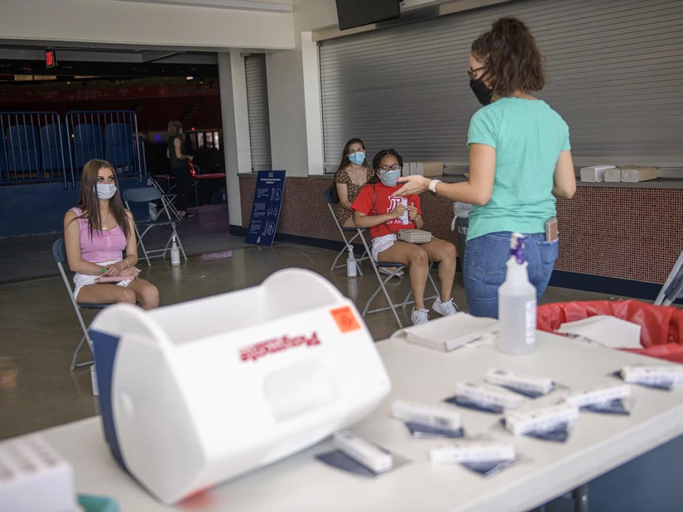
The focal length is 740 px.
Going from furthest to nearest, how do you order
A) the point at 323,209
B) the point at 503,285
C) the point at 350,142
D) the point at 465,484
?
the point at 323,209 > the point at 350,142 > the point at 503,285 > the point at 465,484

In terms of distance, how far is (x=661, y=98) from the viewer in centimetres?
522

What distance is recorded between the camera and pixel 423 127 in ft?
23.6

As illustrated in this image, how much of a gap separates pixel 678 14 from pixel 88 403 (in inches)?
177

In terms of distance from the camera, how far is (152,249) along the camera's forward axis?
908 centimetres

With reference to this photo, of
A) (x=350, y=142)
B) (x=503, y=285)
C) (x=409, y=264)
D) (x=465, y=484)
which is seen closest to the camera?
(x=465, y=484)

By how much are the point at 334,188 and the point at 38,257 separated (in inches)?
170

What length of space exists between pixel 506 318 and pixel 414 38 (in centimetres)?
583

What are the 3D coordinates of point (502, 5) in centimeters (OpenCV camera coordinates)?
(134, -209, 614)

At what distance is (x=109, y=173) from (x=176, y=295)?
2167mm

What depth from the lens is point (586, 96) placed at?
18.6 feet

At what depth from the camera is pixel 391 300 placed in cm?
560

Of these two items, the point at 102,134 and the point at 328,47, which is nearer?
the point at 328,47

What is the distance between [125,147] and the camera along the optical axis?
12.0 meters

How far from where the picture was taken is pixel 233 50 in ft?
27.4

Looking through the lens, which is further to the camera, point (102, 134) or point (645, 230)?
point (102, 134)

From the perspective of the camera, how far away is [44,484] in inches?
36.0

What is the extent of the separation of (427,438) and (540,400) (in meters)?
0.28

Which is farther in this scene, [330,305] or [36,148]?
[36,148]

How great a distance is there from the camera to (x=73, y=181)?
1109 cm

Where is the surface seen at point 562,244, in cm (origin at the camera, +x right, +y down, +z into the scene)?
(173, -9, 576)

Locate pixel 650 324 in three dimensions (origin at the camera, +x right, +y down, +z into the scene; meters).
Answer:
(0.93, 0.21, 2.22)

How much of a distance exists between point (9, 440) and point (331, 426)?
513 millimetres
